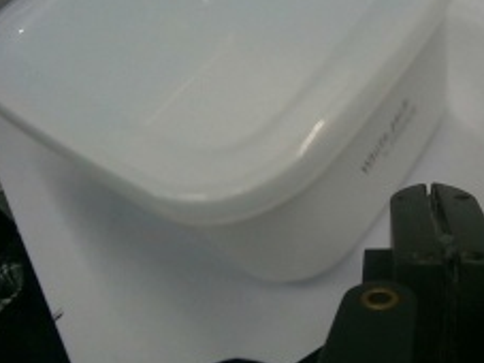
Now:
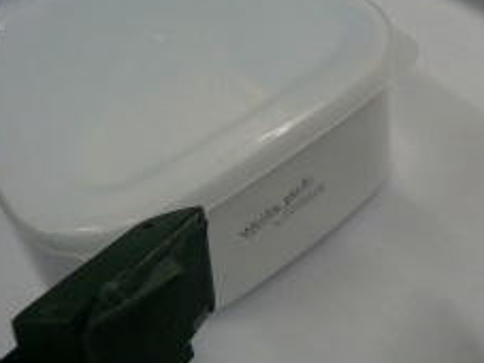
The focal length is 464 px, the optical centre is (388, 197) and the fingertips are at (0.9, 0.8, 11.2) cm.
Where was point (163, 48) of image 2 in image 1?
[213, 9]
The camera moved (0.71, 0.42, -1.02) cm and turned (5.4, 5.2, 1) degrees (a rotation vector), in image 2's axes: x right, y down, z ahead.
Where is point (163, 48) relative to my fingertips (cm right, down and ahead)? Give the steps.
Same point in image 1: (213, 9)
Lens distortion: small
Corrected for the turn = (213, 9) rotated by (-5.4, -5.2, -1) degrees = (167, 55)
Disparity in y = 55 − 48 = 7 px, too small to triangulate
Estimated depth ≈ 13.9 cm
Right of the camera = (x − centre x) × depth ÷ focal length = (163 − 388) × 13.9 ÷ 464 = -6.7 cm
Down from the camera = (y − centre y) × depth ÷ focal length = (48 − 197) × 13.9 ÷ 464 = -4.5 cm
From the fingertips = (right, down, depth) − fingertips = (-6.7, -4.5, 13.9) − (0.9, 0.8, 11.2) = (-7.6, -5.3, 2.7) cm
If I closed now, would that point be between the fingertips? no
